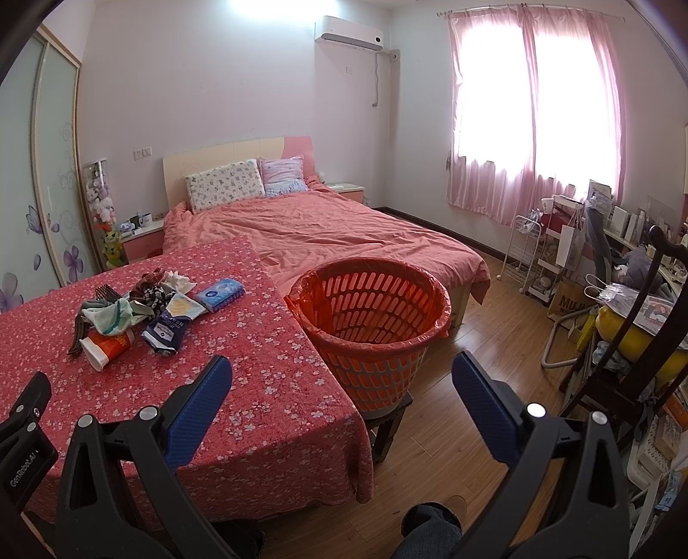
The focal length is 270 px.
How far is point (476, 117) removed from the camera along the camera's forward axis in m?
1.831

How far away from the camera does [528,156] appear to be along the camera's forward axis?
1530 millimetres

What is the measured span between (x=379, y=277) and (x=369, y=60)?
302.2 cm

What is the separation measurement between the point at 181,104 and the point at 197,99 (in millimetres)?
146

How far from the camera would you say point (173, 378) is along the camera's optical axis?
0.814ft

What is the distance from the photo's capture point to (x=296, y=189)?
2.208 m

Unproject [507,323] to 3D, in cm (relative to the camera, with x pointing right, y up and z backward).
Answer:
(99.8, -25.5, -138.0)

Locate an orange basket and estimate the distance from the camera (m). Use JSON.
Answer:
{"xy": [370, 318], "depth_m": 0.591}

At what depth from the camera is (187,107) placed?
1.601 m

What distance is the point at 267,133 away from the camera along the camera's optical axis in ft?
6.957

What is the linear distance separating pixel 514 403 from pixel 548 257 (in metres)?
2.002

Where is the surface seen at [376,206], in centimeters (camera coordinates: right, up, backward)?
(40.2, 93.3, -318.7)

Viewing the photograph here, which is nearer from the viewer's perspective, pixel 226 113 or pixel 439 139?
pixel 226 113

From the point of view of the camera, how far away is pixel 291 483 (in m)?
0.260

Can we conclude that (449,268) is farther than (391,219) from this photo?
No

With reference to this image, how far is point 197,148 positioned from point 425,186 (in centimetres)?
229.7

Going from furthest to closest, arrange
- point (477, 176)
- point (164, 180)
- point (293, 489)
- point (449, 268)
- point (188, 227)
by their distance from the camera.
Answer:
point (477, 176), point (164, 180), point (188, 227), point (449, 268), point (293, 489)

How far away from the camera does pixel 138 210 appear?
1738mm
